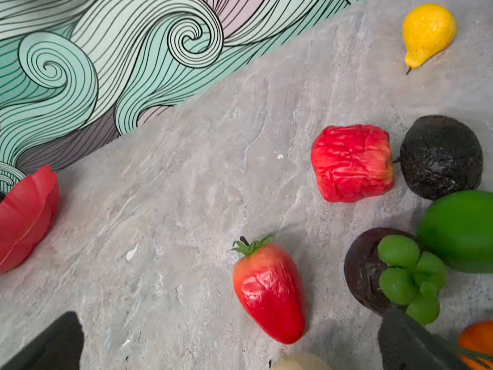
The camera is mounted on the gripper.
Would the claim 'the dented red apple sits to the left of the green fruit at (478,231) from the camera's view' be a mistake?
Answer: no
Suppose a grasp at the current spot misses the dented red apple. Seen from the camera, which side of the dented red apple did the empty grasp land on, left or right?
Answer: left
